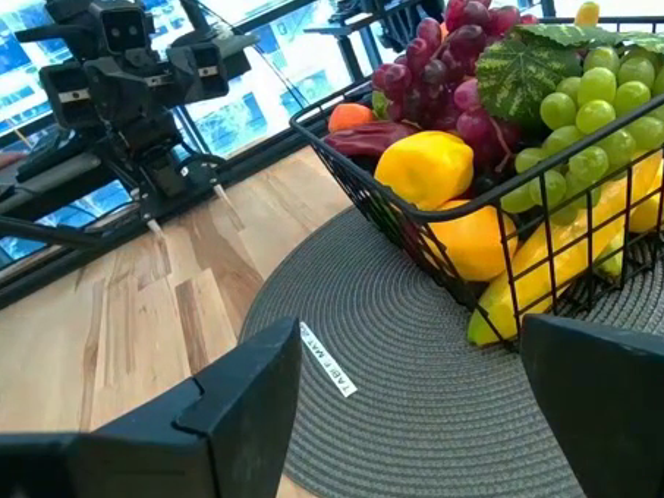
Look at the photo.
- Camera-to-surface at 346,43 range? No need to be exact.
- 2686 millimetres or so.
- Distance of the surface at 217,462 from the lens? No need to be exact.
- 62 millimetres or so.
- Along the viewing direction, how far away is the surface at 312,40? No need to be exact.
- Somewhere near 3488 millimetres.
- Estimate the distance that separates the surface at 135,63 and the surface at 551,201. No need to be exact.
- I'd say 484 millimetres.
